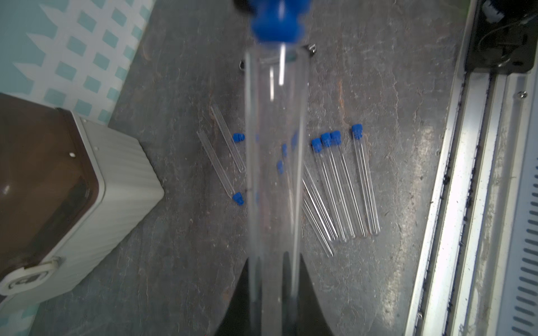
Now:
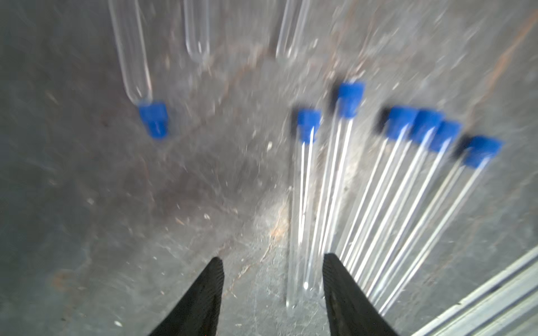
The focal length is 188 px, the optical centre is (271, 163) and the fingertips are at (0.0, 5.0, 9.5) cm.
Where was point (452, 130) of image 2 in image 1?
[335, 134]
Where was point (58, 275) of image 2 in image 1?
[225, 292]
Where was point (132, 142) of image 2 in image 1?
[234, 213]
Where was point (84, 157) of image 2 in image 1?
[221, 228]
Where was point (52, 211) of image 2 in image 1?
[216, 258]
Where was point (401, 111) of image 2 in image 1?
[313, 141]
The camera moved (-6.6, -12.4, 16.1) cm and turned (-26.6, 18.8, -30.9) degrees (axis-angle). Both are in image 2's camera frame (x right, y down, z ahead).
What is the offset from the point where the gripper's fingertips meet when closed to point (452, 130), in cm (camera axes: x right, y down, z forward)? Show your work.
In image 1: (335, 134)
Lens distortion: small
Without the rotation = (335, 134) rotated by (26.6, -18.8, 30.9) degrees = (308, 67)
Shift in x = 308 - 452 = -144 px
Pixels from centre = 308 - 271 = 37 px
Depth = (focal length × move right - pixels from centre × move ahead) / shift = (188 × (-6.6) - 37 × 16.1) / (-144) = (-1240.8 - 595.7) / (-144) = -1836.5 / (-144) = 12.8 cm
Right of the camera = (x - centre x) × depth / focal length = (452 - 271) × 12.8 / 188 = 12.3 cm
Down from the camera = (y - centre y) × depth / focal length = (130 - 163) × 12.8 / 188 = -2.2 cm
From the fingertips = (right, down, depth) - fingertips = (12.3, -2.2, 12.8) - (0.0, 5.0, 9.5) = (12.3, -7.2, 3.3) cm
Would closing now pinch that exact spot? no
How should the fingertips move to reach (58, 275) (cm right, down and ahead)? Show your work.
In image 1: (225, 292)
Lens distortion: small
Without the rotation = (225, 292) rotated by (26.6, -18.8, 30.9) degrees = (125, 147)
Shift in y = 147 - 275 = -128 px
Pixels from centre = 147 - 163 = -16 px
Depth = (focal length × move down - pixels from centre × move ahead) / shift = (188 × (-12.4) - (-16) × 16.1) / (-128) = (-2331.2 - (-257.6)) / (-128) = -2073.6 / (-128) = 16.2 cm
Right of the camera ≈ -18.4 cm
Down from the camera ≈ 9.1 cm
From the fingertips = (right, down, depth) - fingertips = (-18.4, 9.1, 16.2) - (0.0, 5.0, 9.5) = (-18.4, 4.1, 6.7) cm
Would closing now pinch that exact spot? no
